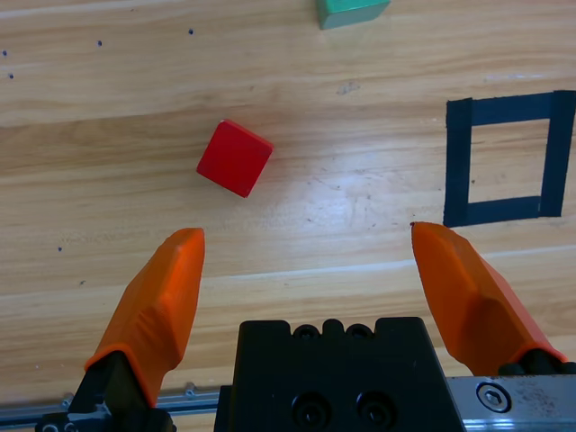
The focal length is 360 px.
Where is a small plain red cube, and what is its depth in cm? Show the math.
Position in the image: (237, 155)
Opposite edges: (220, 185), (249, 131)
Size in pixels = sqrt((249 - 220)**2 + (185 - 131)**2) = 61 px
Real size ~ 4.2 cm
Depth = focal length * real size / size in pixels = 360 * 4.2 / 61 = 24.8 cm
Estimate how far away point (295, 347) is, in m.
0.075
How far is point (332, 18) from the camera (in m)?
0.231
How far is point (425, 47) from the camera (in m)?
0.261
